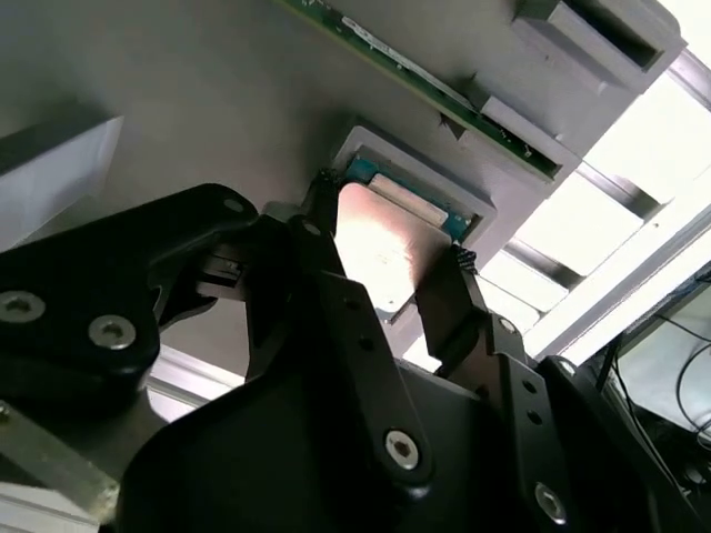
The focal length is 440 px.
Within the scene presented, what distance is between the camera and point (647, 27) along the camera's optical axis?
0.358ft

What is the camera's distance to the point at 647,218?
171mm

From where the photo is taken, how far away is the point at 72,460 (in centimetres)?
5.8

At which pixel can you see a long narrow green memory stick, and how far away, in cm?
(428, 86), 12.2 cm

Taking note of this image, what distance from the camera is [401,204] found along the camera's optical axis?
14.6cm

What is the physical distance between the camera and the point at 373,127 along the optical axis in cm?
14.5

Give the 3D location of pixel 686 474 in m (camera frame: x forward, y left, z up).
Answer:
(1.532, -1.167, -0.739)

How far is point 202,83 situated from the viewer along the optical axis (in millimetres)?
141

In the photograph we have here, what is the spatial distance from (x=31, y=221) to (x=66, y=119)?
1.32 inches

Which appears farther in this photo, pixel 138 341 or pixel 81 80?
pixel 81 80

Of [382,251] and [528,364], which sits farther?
[382,251]

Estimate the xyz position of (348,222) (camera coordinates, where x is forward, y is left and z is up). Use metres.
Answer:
(0.144, 0.002, 0.014)

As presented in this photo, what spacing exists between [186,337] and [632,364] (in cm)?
128.9

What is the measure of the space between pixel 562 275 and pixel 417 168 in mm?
90

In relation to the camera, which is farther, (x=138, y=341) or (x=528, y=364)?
(x=528, y=364)

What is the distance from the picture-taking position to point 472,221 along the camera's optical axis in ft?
0.506

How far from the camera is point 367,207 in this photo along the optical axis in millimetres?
143

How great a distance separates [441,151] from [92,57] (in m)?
0.116
